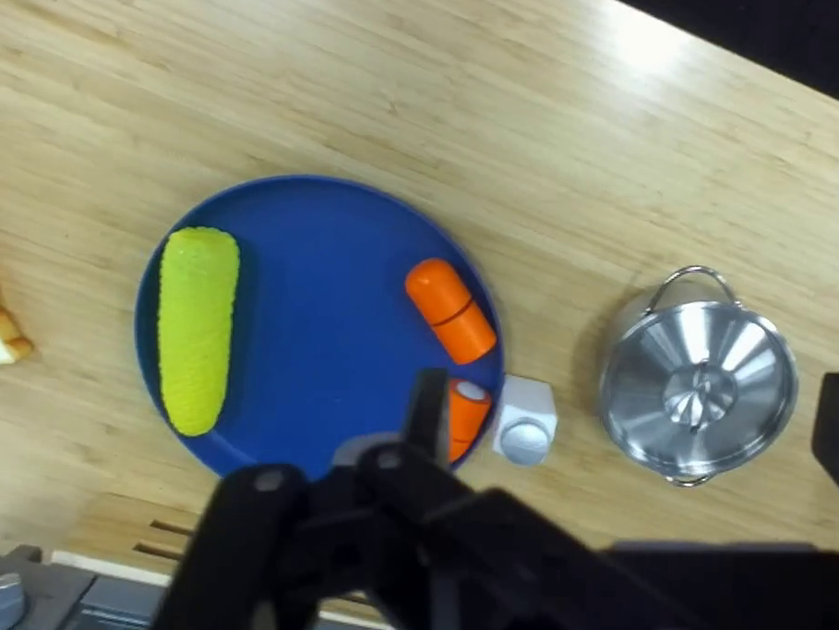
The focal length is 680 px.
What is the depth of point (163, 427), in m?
0.500
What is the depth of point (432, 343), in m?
0.472
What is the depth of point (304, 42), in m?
0.399
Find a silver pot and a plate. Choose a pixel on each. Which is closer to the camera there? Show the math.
Silver pot: at (699, 381), depth ~ 41.4 cm
Plate: at (333, 344), depth ~ 47.3 cm
Depths: 41.4 < 47.3
Closer to the camera: silver pot
